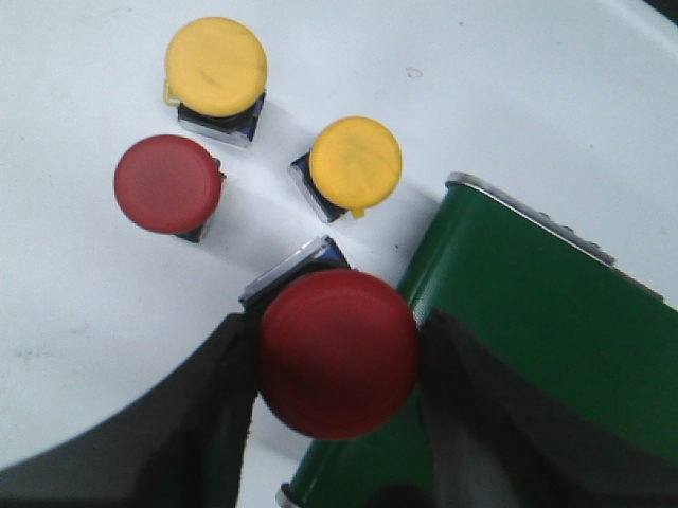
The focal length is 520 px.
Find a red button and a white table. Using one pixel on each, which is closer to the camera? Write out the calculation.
Red button: at (336, 351), depth: about 10.8 cm
White table: at (509, 85), depth: about 30.8 cm
Compare the depths: 10.8 < 30.8
Answer: red button
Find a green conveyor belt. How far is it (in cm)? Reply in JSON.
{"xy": [540, 339], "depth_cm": 23.0}
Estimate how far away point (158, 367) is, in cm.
26.7
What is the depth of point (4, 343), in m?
0.25
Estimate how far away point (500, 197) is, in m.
0.23
